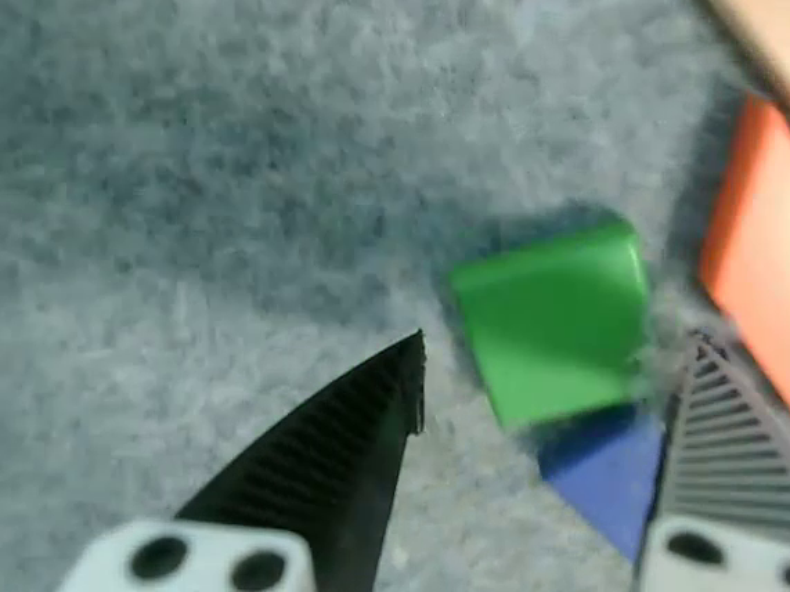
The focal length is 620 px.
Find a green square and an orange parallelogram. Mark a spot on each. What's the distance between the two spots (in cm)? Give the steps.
Green square: pixel (551, 309), depth ≈ 11.4 cm
Orange parallelogram: pixel (785, 270), depth ≈ 11.1 cm
Offset in the image plane ≈ 4.1 cm
Depth offset = 11.4 - 11.1 = 0.3 cm
Straight-line distance = √(offset in the image plane² + depth offset²) = √(4.1² + 0.3²) = 4.1 cm
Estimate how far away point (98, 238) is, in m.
0.126
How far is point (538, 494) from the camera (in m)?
0.149
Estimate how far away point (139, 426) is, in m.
0.147
